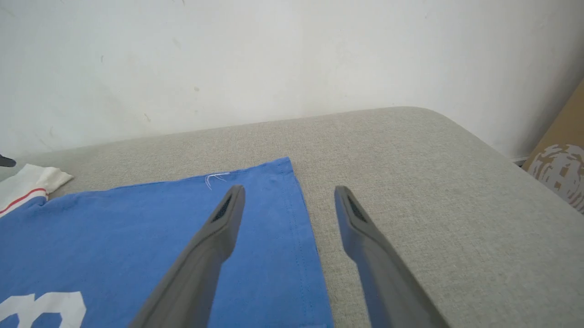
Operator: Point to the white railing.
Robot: I can't answer that: there isn't a white railing in the photo.
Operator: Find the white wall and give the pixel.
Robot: <274, 55>
